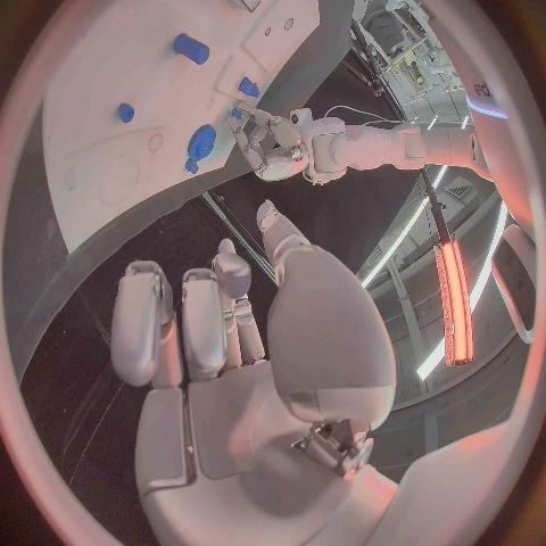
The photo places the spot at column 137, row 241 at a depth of 54.6 centimetres.
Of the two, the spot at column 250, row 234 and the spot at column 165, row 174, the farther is the spot at column 250, row 234.
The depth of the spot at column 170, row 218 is 66.8 centimetres.
